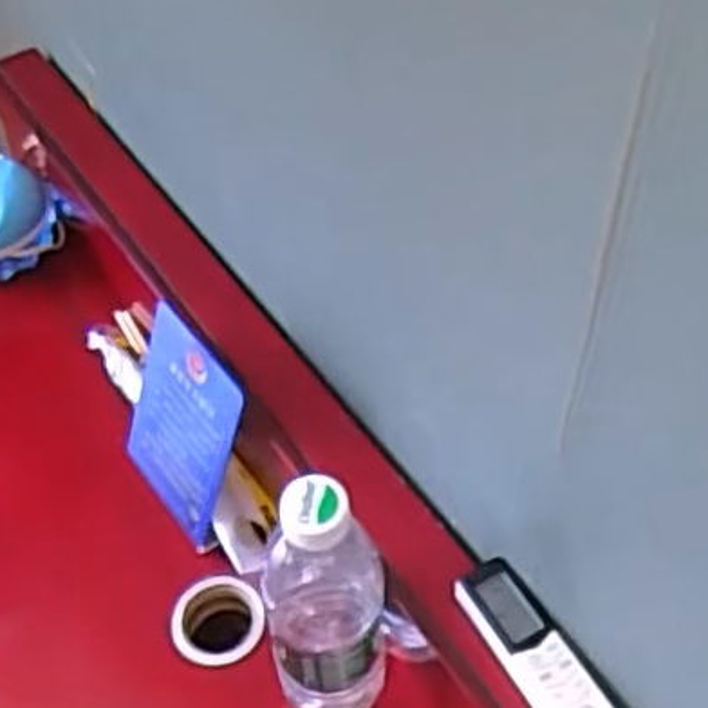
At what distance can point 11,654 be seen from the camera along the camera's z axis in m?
0.726

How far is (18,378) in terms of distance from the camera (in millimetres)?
855

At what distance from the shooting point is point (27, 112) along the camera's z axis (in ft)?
2.941

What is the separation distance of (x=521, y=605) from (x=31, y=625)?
0.339 meters

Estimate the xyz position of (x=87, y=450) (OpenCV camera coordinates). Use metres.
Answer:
(-0.194, 0.069, 0.800)

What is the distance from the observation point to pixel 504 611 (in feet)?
1.936

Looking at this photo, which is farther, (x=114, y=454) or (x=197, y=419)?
(x=114, y=454)

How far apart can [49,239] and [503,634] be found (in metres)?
0.511

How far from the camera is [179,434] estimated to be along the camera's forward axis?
0.730 meters

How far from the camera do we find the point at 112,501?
2.551 feet

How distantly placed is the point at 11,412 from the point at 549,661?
1.509 feet

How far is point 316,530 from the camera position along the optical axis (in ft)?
1.681

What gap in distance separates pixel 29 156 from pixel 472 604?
0.611 metres

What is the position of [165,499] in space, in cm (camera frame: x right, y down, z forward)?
(-13.2, 10.0, 76.8)

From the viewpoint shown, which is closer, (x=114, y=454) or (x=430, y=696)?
(x=430, y=696)

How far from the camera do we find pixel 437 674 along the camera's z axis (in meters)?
0.692

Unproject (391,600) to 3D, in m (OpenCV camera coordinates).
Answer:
(0.021, 0.138, 0.621)

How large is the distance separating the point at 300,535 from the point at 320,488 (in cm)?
2.4

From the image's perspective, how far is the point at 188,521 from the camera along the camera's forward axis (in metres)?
0.750

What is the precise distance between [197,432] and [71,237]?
0.297m
